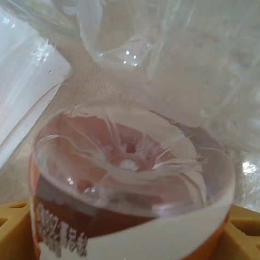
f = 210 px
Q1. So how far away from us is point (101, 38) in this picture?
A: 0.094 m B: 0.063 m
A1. A

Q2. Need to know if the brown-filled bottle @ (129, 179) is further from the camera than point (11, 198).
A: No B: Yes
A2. A

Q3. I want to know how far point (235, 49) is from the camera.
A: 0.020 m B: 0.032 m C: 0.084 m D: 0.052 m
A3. C

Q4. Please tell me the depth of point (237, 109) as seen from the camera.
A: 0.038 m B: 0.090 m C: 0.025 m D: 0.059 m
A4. B

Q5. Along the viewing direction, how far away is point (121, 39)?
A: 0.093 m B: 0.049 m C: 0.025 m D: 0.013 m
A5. A

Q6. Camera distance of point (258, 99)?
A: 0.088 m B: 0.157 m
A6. A

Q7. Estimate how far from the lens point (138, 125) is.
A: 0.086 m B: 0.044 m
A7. A

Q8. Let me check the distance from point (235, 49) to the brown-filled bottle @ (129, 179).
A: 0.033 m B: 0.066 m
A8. B

